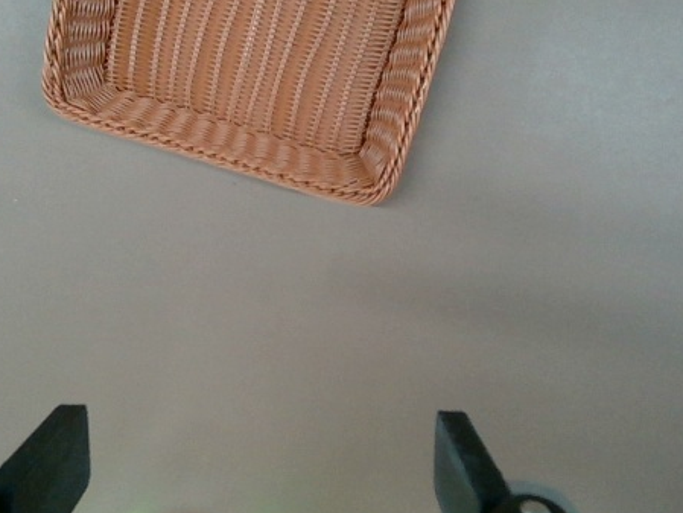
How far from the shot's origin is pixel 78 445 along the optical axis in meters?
0.14

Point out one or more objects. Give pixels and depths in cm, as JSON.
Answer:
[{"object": "brown basket", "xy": [417, 76], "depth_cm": 52.8}]

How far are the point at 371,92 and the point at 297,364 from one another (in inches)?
12.07

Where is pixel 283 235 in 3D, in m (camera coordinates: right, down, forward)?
(-0.062, -0.023, 0.624)

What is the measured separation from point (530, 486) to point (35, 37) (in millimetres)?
734

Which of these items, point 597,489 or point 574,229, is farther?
point 597,489

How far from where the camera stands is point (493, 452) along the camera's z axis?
2.315ft

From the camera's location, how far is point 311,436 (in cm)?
69.1

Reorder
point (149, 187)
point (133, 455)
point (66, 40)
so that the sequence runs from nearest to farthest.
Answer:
point (66, 40) → point (149, 187) → point (133, 455)

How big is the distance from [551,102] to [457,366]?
0.30 metres

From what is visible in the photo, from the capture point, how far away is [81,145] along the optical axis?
1.931 feet

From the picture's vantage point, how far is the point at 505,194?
62.2 centimetres

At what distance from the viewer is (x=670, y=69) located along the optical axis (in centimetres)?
59.5

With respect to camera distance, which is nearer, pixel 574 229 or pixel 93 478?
pixel 574 229

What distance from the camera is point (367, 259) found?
2.085 ft

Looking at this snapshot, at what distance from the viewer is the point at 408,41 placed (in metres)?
0.55

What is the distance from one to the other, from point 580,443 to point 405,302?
268 mm

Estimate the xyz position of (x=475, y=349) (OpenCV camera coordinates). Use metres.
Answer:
(0.146, 0.101, 0.669)
